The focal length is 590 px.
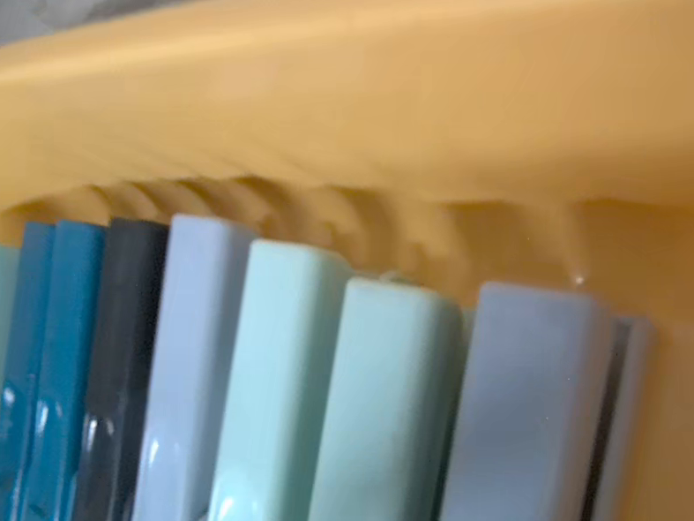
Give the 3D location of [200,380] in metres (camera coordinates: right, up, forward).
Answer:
(-0.034, -0.026, 0.138)

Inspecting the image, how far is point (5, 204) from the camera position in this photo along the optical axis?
0.714 feet

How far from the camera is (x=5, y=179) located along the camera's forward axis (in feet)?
0.67

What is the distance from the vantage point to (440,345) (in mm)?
105

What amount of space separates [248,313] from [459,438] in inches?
2.18

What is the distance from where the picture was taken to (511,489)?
0.297 ft

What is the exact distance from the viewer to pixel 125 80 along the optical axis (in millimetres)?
120

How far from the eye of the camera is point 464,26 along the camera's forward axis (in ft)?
0.23

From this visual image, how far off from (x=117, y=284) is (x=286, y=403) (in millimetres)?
71

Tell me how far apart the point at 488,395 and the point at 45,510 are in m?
0.15

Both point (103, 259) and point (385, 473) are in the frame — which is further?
point (103, 259)

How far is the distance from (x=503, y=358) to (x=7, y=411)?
6.92 inches

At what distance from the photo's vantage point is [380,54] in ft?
0.27

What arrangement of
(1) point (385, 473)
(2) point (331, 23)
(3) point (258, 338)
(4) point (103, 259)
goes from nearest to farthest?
(2) point (331, 23) < (1) point (385, 473) < (3) point (258, 338) < (4) point (103, 259)

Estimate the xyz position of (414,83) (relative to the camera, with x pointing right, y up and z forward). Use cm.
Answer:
(1.0, 2.2, 8.7)

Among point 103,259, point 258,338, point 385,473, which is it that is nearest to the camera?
point 385,473

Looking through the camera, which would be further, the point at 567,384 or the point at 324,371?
the point at 324,371

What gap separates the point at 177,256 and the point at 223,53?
0.06 meters

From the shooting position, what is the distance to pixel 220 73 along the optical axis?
103 mm

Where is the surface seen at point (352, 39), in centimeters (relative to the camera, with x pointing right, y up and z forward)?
(0.1, 2.5, 8.1)

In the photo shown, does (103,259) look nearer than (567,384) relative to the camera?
No

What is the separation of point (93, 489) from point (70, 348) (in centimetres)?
4.0

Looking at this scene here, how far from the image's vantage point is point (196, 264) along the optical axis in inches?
5.65
